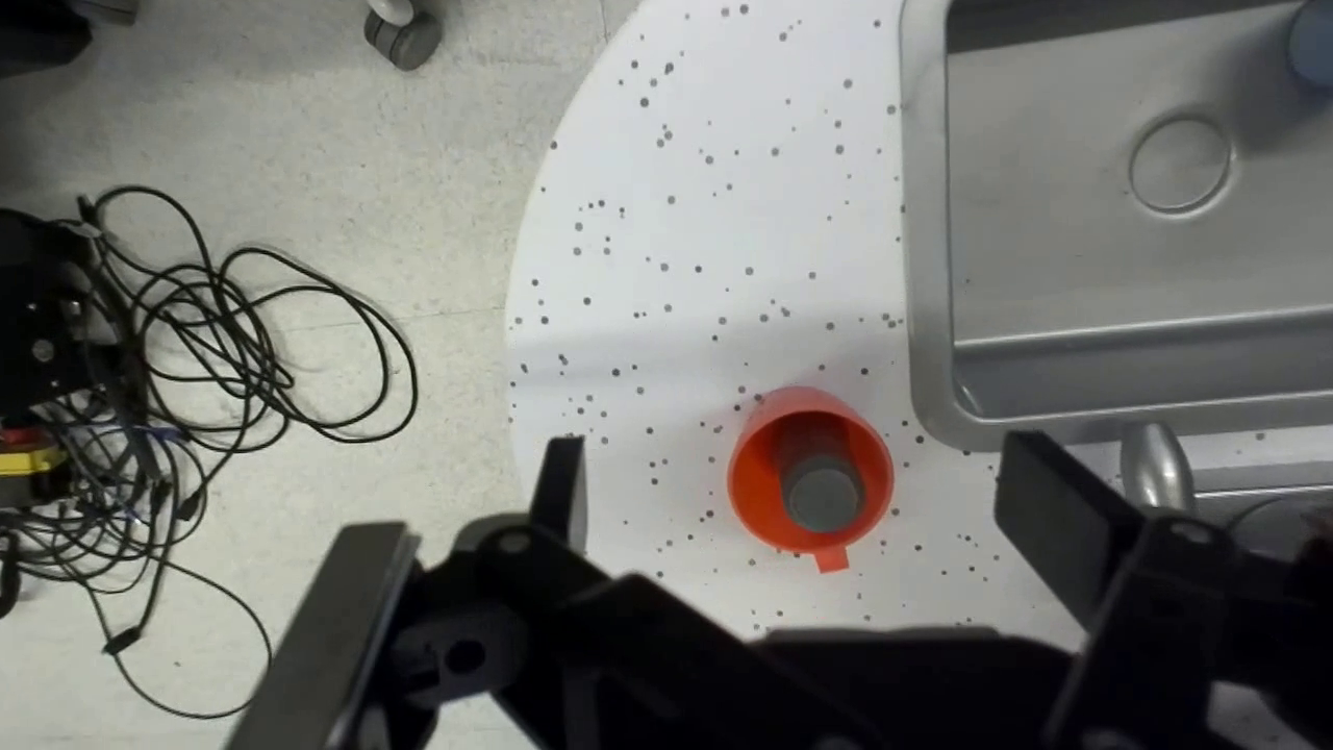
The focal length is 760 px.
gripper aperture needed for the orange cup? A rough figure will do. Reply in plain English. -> The orange cup is roughly 0.06m across.
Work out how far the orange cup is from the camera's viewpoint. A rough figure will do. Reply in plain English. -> The estimated depth of the orange cup from the camera is 0.27m.
